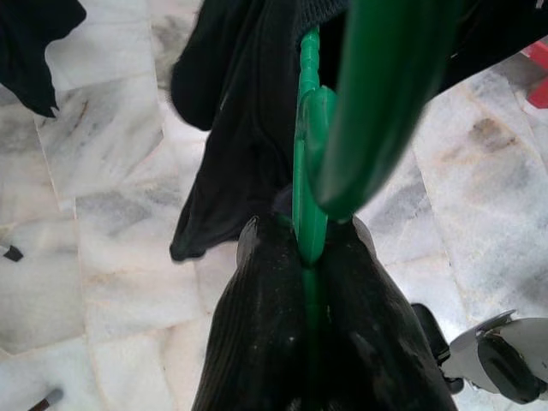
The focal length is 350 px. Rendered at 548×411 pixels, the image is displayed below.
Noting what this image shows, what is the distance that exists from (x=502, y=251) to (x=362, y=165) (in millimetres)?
888

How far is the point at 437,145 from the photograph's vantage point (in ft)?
2.859

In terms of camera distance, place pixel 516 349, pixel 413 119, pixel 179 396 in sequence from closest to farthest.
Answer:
pixel 413 119
pixel 516 349
pixel 179 396

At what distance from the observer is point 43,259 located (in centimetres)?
79.8

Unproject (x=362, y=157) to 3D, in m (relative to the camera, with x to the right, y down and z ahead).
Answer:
(0.015, -0.009, 0.068)

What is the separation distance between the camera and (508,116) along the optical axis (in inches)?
35.02

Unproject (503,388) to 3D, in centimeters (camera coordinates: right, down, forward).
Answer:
(26.1, 21.9, 41.7)

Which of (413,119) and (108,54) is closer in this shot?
(413,119)

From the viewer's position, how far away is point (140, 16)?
3.161 feet

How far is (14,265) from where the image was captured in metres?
0.794

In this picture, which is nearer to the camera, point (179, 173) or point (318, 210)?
point (318, 210)

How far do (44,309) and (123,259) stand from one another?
0.204 metres

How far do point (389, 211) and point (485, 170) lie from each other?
0.852 feet

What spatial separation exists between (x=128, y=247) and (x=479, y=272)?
80.6 cm

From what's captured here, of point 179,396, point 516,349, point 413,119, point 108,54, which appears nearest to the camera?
point 413,119

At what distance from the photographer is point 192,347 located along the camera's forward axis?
75.9 cm

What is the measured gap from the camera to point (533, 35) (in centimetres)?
12.7

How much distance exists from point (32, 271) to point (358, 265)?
0.947 m

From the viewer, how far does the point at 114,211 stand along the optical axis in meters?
0.825

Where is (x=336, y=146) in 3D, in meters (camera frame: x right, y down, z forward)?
(0.011, -0.012, 0.072)

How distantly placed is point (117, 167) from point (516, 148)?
3.242 feet

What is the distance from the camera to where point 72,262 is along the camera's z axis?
0.795m
